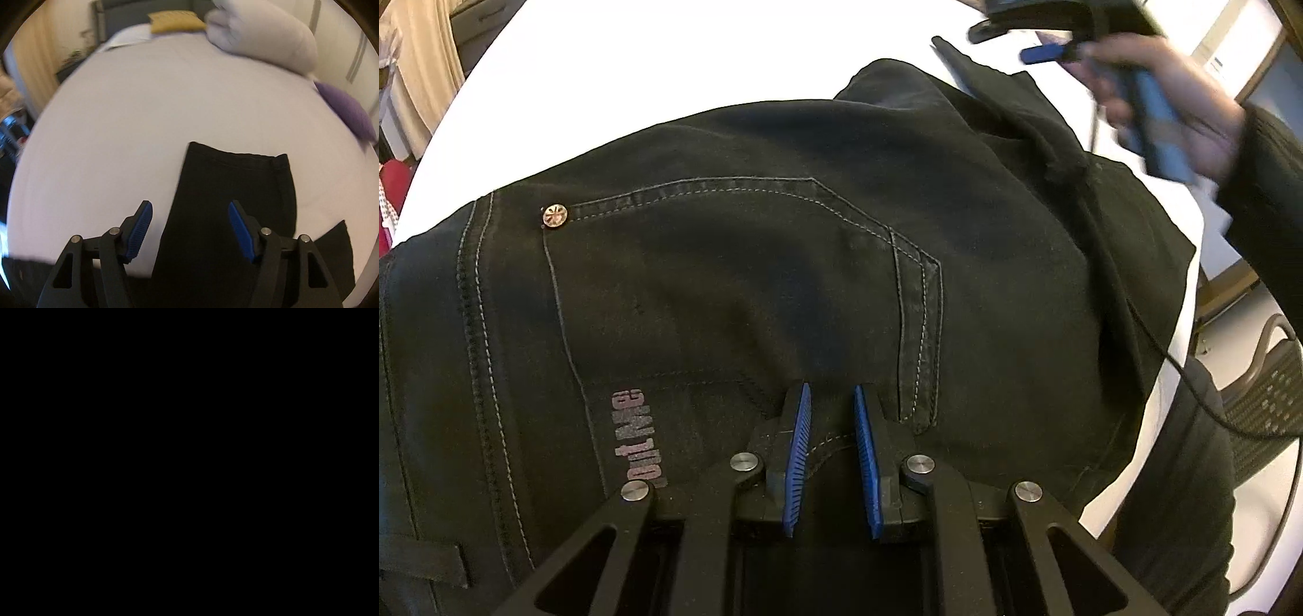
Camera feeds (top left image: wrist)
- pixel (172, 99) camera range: 30 centimeters
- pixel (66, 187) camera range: 18 centimeters
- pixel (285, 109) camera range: 32 centimeters
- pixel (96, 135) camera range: 25 centimeters
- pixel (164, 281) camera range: 12 centimeters
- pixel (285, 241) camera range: 7 centimeters
